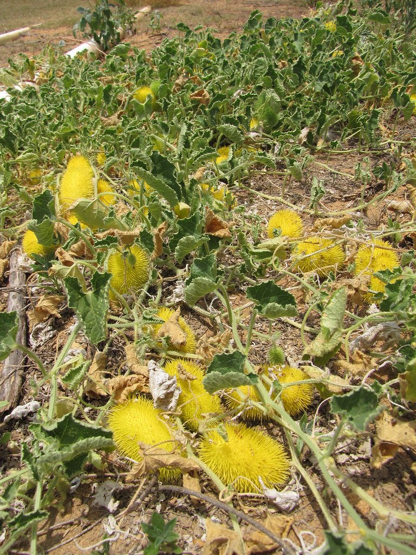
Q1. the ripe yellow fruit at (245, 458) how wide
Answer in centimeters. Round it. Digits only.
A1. 6

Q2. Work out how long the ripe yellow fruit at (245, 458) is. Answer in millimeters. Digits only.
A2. 85

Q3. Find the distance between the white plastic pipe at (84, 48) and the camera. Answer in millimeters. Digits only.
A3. 1667

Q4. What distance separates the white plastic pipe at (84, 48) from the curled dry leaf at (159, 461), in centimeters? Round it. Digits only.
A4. 153

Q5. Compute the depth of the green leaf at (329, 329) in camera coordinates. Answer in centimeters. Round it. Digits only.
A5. 54

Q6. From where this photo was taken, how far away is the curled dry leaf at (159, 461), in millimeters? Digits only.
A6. 475

